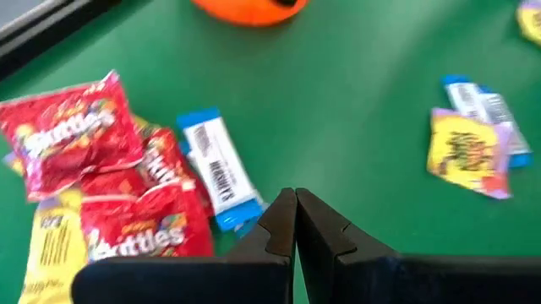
What's the z-distance of the point at (x=464, y=151) from the camera?
~267 mm
Depth reading at the point at (x=501, y=100)?
~311 mm
Looking at this photo, is the point at (x=73, y=149) or the point at (x=174, y=68) farther from where the picture was taken?
the point at (x=174, y=68)
The point at (x=387, y=248) vs the point at (x=352, y=45), which is nearer the lens?
the point at (x=387, y=248)
